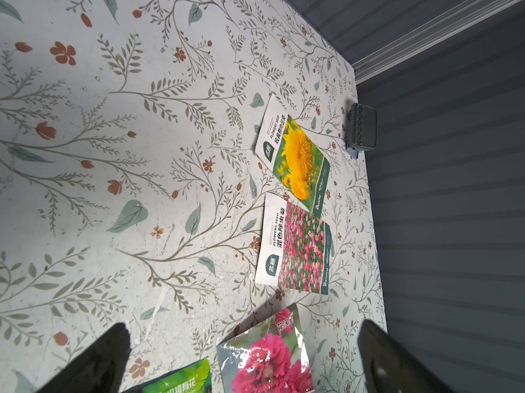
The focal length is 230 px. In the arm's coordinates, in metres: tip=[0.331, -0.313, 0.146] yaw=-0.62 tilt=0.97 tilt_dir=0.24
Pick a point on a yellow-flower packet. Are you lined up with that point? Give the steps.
Yellow-flower packet: pixel (297, 158)
Going straight down, the gripper lands at: (131, 296)
Gap right in the picture: about 0.233 m
Gap up in the picture: about 0.171 m
Picture right, in the arm's axes = (cos(yaw), sin(yaw)) = (cos(-0.62), sin(-0.62)) = (0.814, -0.581)
Picture up, in the arm's axes = (-sin(yaw), cos(yaw)) = (0.581, 0.814)
Move = gap right * picture right + gap up * picture up = 0.233 * (0.814, -0.581) + 0.171 * (0.581, 0.814) = (0.289, 0.004) m
New position = tip + move = (0.331, -0.313) + (0.289, 0.004) = (0.620, -0.309) m
Distance to move = sqrt(0.289^2 + 0.004^2) = 0.289 m
Lined up (within 0.02 m)? 0.289 >= 0.02, so no
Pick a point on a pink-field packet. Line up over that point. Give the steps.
Pink-field packet: pixel (299, 248)
Going straight down, the gripper lands at: (131, 296)
Gap right in the picture: about 0.234 m
Gap up in the picture: about 0.039 m
Picture right, in the arm's axes = (cos(yaw), sin(yaw)) = (cos(-0.62), sin(-0.62)) = (0.814, -0.581)
Picture up, in the arm's axes = (-sin(yaw), cos(yaw)) = (0.581, 0.814)
Move = gap right * picture right + gap up * picture up = 0.234 * (0.814, -0.581) + 0.039 * (0.581, 0.814) = (0.213, -0.104) m
New position = tip + move = (0.331, -0.313) + (0.213, -0.104) = (0.544, -0.417) m
Distance to move = sqrt(0.213^2 + (-0.104)^2) = 0.237 m
Lined up before the move (within 0.02 m)? 0.237 >= 0.02, so no
